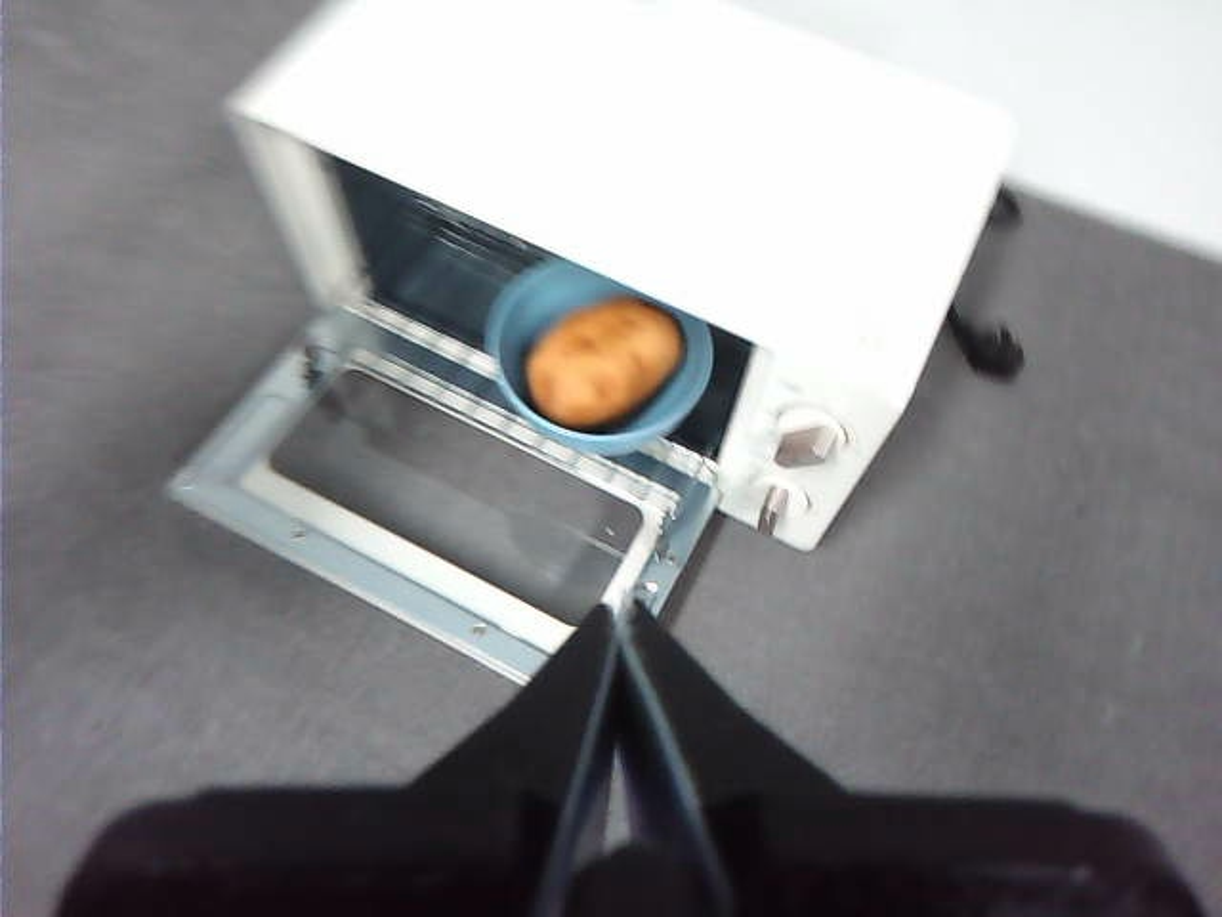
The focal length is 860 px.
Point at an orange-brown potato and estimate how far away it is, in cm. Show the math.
Location: (606, 362)
Edges: (565, 318), (641, 407)
Size in the image = √((641 − 565)² + (407 − 318)²) = 117 px
Physical size ≈ 6.4 cm
Depth = focal length × physical size / size in the image = 860 × 6.4 / 117 = 47.0 cm
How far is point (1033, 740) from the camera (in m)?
0.514
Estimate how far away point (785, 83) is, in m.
0.467
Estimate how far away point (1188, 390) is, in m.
0.642
